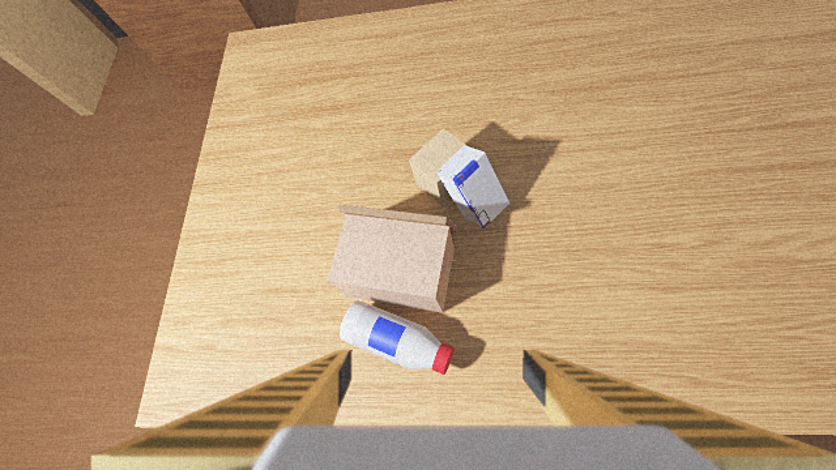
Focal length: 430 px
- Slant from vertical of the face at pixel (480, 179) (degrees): 28°
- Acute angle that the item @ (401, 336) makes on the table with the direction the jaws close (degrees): 23°
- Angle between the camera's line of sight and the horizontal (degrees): 65°
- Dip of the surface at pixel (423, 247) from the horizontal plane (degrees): 0°
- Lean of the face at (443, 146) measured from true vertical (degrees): 90°
